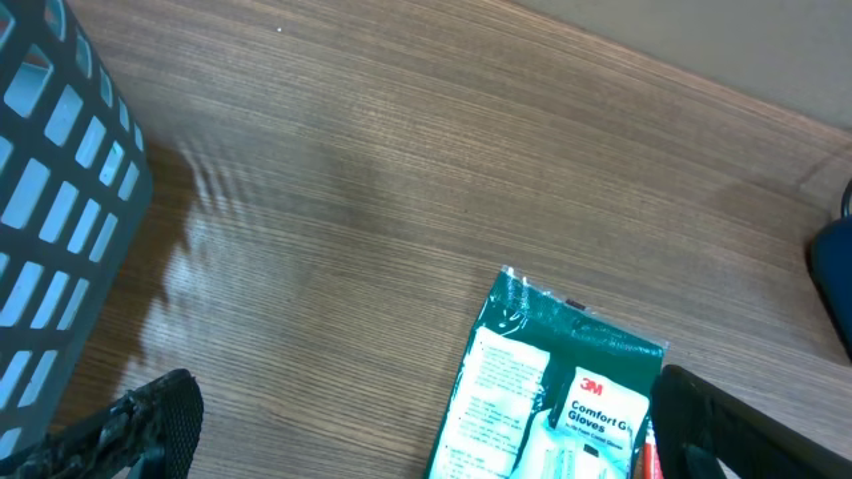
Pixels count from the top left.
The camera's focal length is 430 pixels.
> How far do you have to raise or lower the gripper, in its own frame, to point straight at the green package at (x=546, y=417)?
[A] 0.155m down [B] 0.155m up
A
